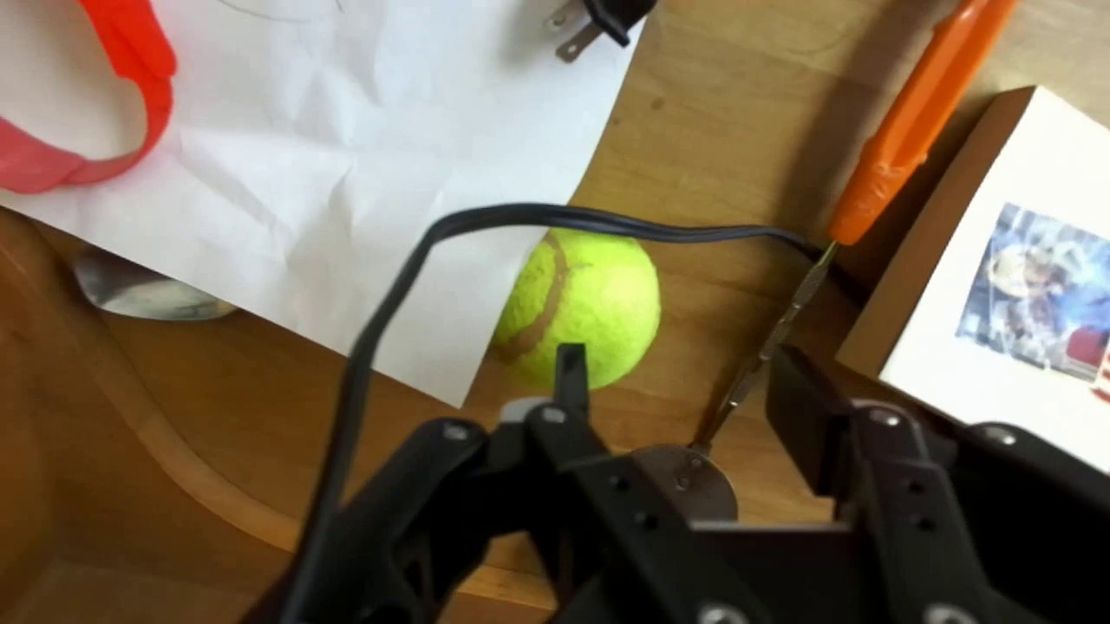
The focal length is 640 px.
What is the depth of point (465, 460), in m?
0.11
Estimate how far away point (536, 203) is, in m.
0.21
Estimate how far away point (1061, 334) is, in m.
0.21
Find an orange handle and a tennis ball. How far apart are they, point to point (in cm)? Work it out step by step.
Orange handle: at (919, 120), depth: about 20.6 cm
Tennis ball: at (599, 303), depth: about 19.7 cm
Difference across the image: about 11.9 cm
Depth difference = 20.6 - 19.7 = 0.9 cm
Straight-line distance = sqrt(difference across the image^2 + depth difference^2) = sqrt(11.9^2 + 0.9^2) = 11.9 cm
